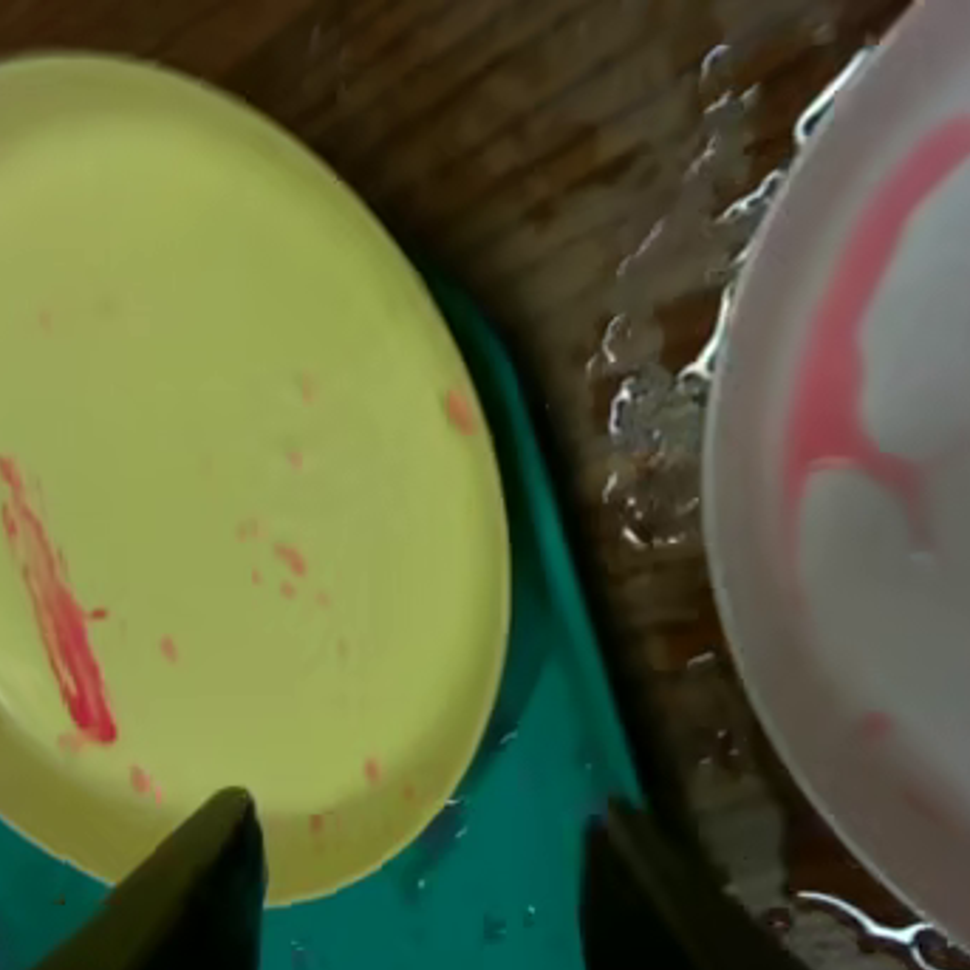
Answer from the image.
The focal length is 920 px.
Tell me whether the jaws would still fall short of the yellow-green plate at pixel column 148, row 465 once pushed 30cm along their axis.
no
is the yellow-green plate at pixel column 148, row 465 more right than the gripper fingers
no
